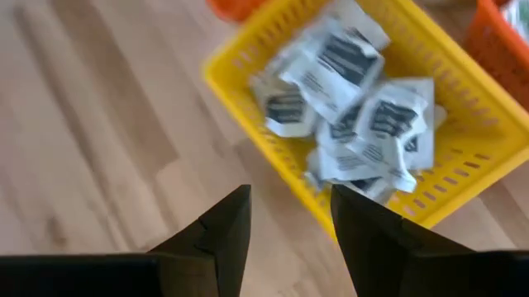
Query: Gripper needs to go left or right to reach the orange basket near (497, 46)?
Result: right
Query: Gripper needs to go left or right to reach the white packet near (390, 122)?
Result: right
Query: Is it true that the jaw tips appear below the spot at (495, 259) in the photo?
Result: no
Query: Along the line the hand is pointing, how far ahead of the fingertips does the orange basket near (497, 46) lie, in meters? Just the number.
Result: 0.058
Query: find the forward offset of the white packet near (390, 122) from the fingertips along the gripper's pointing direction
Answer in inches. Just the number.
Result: 2.1
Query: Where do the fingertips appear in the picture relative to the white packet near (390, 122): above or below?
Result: below
